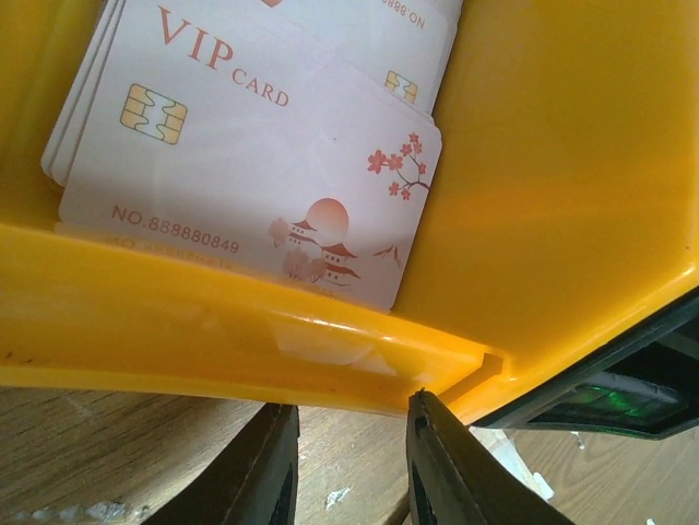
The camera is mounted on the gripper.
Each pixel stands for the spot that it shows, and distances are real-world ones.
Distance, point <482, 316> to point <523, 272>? 1.4 cm
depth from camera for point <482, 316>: 10.1 cm
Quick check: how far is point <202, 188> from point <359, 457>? 9.1 cm
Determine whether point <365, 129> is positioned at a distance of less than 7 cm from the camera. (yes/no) no
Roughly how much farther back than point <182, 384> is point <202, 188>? 2.1 cm
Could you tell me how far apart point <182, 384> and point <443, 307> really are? 6.5 cm
